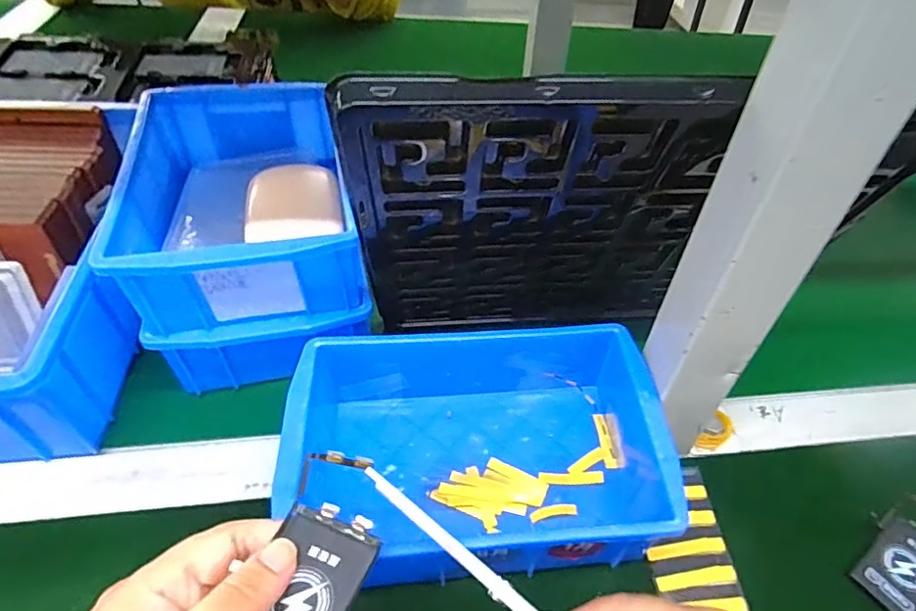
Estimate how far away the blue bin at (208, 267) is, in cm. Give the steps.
Opposite edges: (90, 258), (363, 258)
True size ≈ 18.4 cm
Size in pixels = 363 - 90 = 273 px
Focal length ≈ 550 px
Depth = focal length · true size / size in pixels = 550 · 18.4 / 273 = 37.1 cm
